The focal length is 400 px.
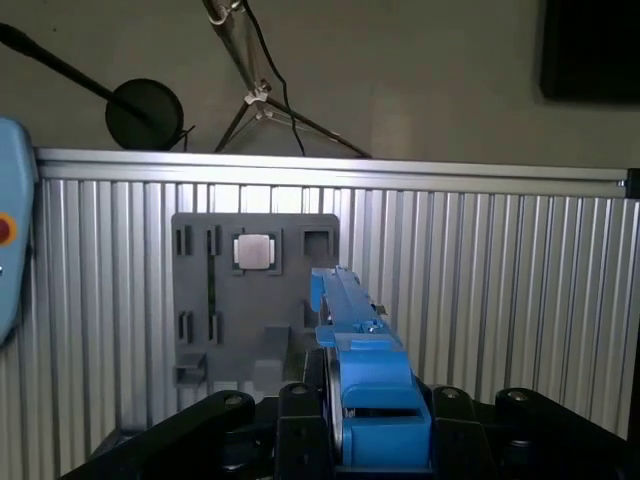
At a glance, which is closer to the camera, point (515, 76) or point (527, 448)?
point (527, 448)

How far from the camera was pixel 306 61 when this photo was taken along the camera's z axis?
127.6 centimetres

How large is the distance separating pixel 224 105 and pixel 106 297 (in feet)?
3.09

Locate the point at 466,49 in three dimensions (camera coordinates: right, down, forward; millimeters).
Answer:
(488, -651, 1303)

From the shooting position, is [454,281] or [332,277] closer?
[332,277]

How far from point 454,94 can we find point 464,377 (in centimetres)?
106.9

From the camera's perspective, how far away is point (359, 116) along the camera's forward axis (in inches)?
51.06

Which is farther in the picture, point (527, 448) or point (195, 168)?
point (195, 168)

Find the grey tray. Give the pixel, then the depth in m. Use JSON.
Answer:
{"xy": [196, 300], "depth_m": 0.495}

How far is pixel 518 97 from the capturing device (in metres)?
1.32

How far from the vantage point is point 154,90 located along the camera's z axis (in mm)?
1229

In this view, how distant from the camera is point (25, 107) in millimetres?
1270

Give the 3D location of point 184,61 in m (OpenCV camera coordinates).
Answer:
(-0.434, -0.594, 1.267)

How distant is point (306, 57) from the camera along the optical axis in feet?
4.18

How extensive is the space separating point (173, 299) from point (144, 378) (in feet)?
0.37

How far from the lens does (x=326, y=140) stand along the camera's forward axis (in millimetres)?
1262

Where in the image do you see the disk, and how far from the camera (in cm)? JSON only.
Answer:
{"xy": [351, 319], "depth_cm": 14.5}

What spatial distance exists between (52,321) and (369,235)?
1.379 ft

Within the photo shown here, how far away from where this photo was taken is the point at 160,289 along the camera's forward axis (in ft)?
1.64

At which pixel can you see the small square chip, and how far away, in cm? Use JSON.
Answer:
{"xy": [252, 252], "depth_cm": 48.1}
